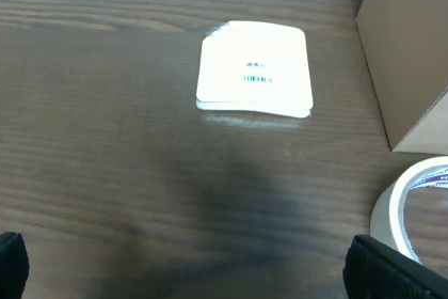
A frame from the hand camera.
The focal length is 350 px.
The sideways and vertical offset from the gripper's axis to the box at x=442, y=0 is 134 millimetres to the right and 55 millimetres up.
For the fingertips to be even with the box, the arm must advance 118 millimetres.
